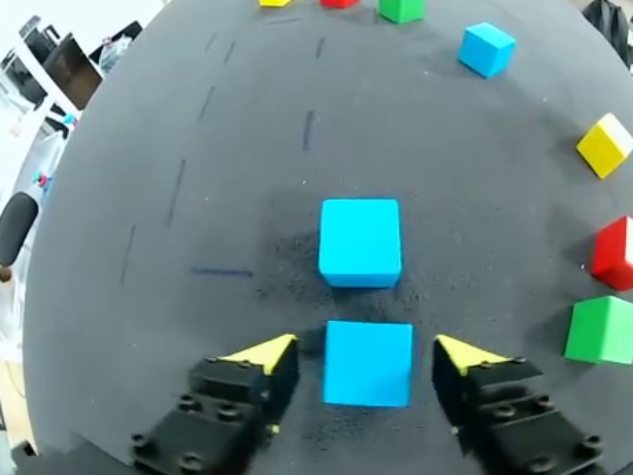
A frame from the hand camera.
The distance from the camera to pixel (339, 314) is 5.1 in.
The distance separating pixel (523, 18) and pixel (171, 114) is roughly 14.6 in.
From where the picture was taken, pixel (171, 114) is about 7.8 in away.
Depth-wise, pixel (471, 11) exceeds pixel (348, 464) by 3.7 in.
